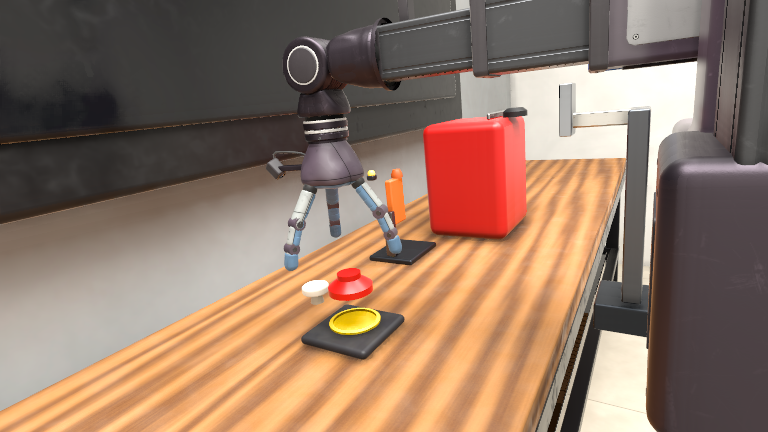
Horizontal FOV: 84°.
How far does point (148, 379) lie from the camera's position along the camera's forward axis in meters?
0.60

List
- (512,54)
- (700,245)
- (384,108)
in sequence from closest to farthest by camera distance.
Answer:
(700,245) → (512,54) → (384,108)

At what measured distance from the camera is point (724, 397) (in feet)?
0.75

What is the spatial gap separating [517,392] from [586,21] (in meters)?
0.40

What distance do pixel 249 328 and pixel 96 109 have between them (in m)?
0.40

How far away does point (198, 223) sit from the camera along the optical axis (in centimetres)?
89.6

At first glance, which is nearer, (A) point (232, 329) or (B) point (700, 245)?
(B) point (700, 245)

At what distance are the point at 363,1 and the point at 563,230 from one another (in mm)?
790

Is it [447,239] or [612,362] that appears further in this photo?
[612,362]

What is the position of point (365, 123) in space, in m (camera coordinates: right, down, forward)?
(-0.052, -0.261, 1.205)

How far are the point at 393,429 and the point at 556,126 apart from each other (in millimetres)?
2590

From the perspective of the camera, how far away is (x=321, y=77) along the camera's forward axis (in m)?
0.53

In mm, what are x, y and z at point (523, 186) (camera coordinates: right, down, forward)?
(362, -77, 1110)

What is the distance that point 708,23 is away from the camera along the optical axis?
29.1 cm

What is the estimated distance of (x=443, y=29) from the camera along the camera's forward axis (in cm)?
45.6

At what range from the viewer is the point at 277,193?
1082mm

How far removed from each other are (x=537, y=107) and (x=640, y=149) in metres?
2.35

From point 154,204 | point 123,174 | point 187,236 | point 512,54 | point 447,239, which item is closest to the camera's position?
point 512,54

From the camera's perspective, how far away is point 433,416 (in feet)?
1.55

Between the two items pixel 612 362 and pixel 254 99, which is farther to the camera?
pixel 612 362

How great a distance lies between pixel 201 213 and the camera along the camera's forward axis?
90.1 cm

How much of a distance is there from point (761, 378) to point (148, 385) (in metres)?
0.65

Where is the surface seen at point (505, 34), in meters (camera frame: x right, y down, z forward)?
(0.121, -0.180, 0.425)
